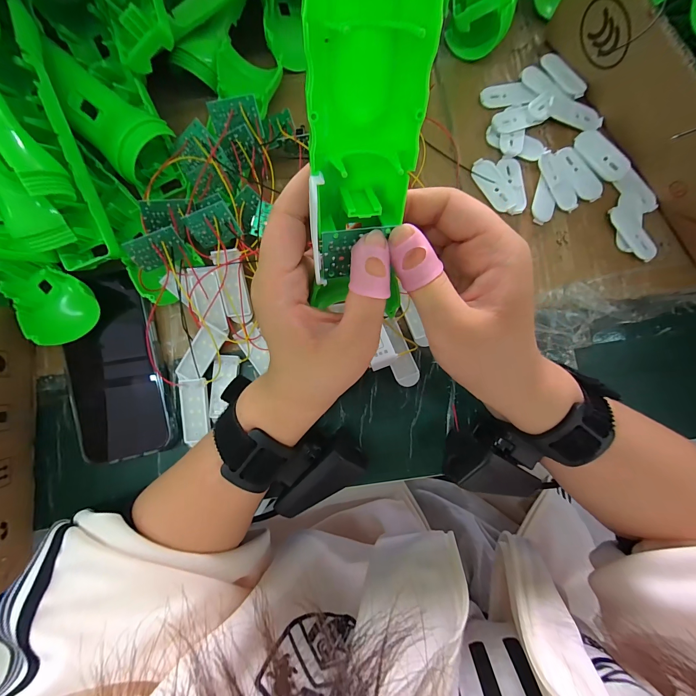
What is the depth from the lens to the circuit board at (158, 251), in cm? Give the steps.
Edge pixels: (131, 261), (184, 241)
True span across the line of sight: about 4.1 cm
Span in the image = sqrt((184 - 131)^2 + (261 - 241)^2) = 57 px
Focal length: about 310 px
Depth = focal length * true span / span in the image = 310 * 4.1 / 57 = 22.3 cm
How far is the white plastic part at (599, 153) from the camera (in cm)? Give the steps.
Edge pixels: (579, 133), (623, 177)
True span across the line of sight: about 5.1 cm
Span in the image = sqrt((623 - 579)^2 + (177 - 133)^2) = 62 px
Depth = focal length * true span / span in the image = 310 * 5.1 / 62 = 25.5 cm
